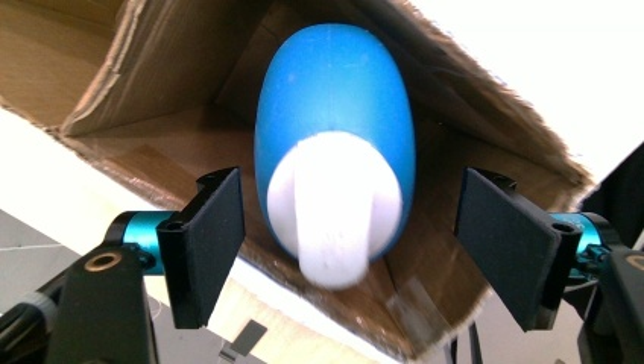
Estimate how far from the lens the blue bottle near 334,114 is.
roughly 2.9 inches

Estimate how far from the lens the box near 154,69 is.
roughly 5.0 inches

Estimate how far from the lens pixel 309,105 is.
roughly 3.0 inches

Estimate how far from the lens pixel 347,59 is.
roughly 3.3 inches

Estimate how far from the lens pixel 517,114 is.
roughly 4.1 inches

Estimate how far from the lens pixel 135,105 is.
roughly 5.2 inches

